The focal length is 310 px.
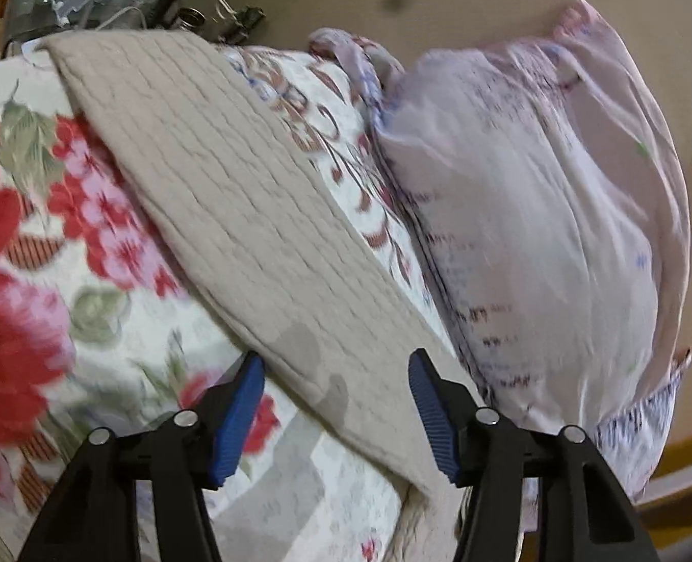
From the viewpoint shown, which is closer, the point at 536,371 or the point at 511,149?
the point at 511,149

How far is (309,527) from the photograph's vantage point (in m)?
0.116

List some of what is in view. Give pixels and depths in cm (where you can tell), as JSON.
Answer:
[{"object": "sweater", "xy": [238, 203], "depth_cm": 12.5}, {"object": "floral quilt", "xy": [9, 254]}]

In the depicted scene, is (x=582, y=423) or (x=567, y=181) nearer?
(x=567, y=181)

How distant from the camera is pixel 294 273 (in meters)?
0.143

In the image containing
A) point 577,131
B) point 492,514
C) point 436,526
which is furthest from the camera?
point 577,131

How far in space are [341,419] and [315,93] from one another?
226 millimetres

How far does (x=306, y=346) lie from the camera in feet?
0.451

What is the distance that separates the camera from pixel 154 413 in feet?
0.268

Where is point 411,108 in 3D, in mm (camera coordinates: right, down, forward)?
(62, -161, 256)

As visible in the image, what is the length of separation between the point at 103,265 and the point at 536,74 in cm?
37.4

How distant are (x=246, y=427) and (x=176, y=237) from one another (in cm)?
6.9

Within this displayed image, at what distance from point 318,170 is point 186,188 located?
10.3cm

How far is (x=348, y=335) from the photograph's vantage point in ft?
0.531

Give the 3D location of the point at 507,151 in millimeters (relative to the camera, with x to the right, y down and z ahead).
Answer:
(137, -109, 224)

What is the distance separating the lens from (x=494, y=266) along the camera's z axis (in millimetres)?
256

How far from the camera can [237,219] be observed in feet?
0.404

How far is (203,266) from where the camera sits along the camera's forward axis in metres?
0.106
